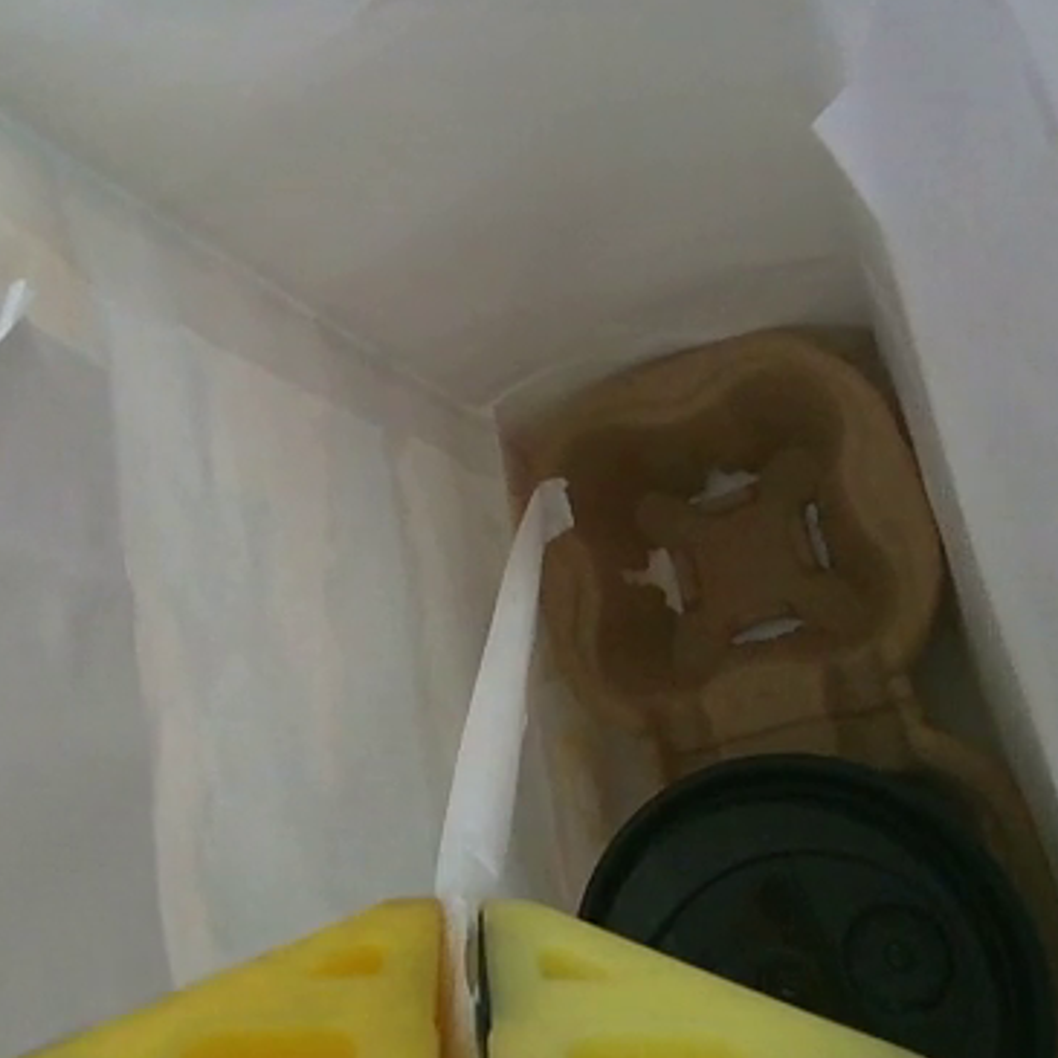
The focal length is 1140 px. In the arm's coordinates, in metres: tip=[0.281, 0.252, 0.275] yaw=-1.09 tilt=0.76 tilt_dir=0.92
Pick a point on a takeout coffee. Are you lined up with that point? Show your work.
Takeout coffee: at (821, 949)
Spot straight below the gripper: (726, 854)
Gap right in the image ≈ 0.016 m
Gap up in the image ≈ -0.016 m
Image right, in the arm's axes = (cos(yaw), sin(yaw)) = (cos(-1.09), sin(-1.09)) = (0.462, -0.887)
Image up, in the arm's axes = (-sin(yaw), cos(yaw)) = (0.887, 0.462)
Move = gap right × image right + gap up × image up = 0.016 × (0.462, -0.887) + (-0.016) × (0.887, 0.462) = (-0.007, -0.022) m
Goal = tip + move = (0.281, 0.252) + (-0.007, -0.022) = (0.274, 0.230) m
Length of the move = √((-0.007)² + (-0.022)²) = 0.023 m
Lined up (within 0.02 m)? 0.023 ≥ 0.02, so no
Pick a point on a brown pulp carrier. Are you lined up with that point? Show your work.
Brown pulp carrier: at (720, 511)
Spot straight below the gripper: (726, 854)
Gap right in the image ≈ -0.015 m
Gap up in the image ≈ 0.093 m
Image right, in the arm's axes = (cos(yaw), sin(yaw)) = (cos(-1.09), sin(-1.09)) = (0.462, -0.887)
Image up, in the arm's axes = (-sin(yaw), cos(yaw)) = (0.887, 0.462)
Move = gap right × image right + gap up × image up = -0.015 × (0.462, -0.887) + 0.093 × (0.887, 0.462) = (0.076, 0.056) m
Goal = tip + move = (0.281, 0.252) + (0.076, 0.056) = (0.357, 0.308) m
Length of the move = √(0.076² + 0.056²) = 0.094 m
Lined up (within 0.02 m)? 0.094 ≥ 0.02, so no
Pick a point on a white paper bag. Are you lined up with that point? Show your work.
White paper bag: at (314, 149)
Spot straight below the gripper: (726, 854)
Gap right in the image ≈ -0.045 m
Gap up in the image ≈ 0.113 m
Image right, in the arm's axes = (cos(yaw), sin(yaw)) = (cos(-1.09), sin(-1.09)) = (0.462, -0.887)
Image up, in the arm's axes = (-sin(yaw), cos(yaw)) = (0.887, 0.462)
Move = gap right × image right + gap up × image up = -0.045 × (0.462, -0.887) + 0.113 × (0.887, 0.462) = (0.079, 0.092) m
Goal = tip + move = (0.281, 0.252) + (0.079, 0.092) = (0.360, 0.344) m
Length of the move = √(0.079² + 0.092²) = 0.121 m
Lined up (within 0.02 m)? 0.121 ≥ 0.02, so no
